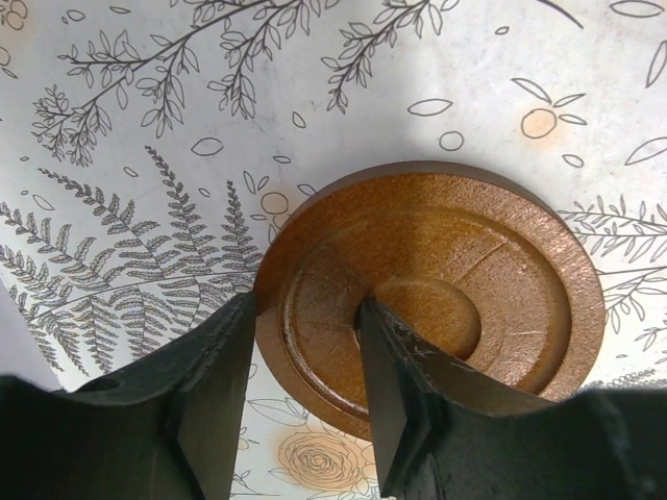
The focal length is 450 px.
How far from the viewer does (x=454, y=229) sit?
0.129 metres

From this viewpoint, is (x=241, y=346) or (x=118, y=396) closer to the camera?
(x=118, y=396)

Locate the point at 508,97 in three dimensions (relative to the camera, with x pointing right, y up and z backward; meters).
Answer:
(0.045, 0.040, -0.118)

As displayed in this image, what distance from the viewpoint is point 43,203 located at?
0.156 metres

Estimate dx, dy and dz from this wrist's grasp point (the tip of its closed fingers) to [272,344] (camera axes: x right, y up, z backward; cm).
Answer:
(-1.4, -1.3, -0.8)

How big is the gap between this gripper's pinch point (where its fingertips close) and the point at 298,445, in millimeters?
82

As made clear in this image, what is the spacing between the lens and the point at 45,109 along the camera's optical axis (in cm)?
13.9

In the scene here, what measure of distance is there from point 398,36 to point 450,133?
0.029m

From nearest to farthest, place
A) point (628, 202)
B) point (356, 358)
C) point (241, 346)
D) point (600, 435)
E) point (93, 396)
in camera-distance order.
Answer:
point (600, 435)
point (93, 396)
point (241, 346)
point (628, 202)
point (356, 358)

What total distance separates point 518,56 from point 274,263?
0.290 ft

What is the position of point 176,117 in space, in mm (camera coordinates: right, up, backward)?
(-47, 40, -134)

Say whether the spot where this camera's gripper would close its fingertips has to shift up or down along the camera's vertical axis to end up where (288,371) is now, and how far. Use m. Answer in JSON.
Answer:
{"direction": "down", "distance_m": 0.024}

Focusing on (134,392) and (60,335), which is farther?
(60,335)

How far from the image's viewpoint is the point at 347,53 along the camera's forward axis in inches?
4.68

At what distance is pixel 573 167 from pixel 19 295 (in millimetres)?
207

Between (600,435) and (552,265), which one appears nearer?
(600,435)

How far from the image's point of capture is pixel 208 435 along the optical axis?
77 mm

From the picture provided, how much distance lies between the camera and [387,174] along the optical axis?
12.7cm

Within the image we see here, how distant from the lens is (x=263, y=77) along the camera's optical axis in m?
0.125

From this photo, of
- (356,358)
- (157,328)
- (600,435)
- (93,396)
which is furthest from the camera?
(157,328)

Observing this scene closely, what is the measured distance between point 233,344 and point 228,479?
0.028 m

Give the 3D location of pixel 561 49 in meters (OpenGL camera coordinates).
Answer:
(0.056, 0.049, -0.112)

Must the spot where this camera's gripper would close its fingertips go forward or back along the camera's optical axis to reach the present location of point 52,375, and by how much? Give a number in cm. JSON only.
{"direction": "forward", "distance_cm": 5.4}

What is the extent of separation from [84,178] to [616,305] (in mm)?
178

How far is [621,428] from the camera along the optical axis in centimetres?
3.3

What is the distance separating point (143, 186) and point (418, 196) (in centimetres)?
8.9

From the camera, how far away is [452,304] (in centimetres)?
14.1
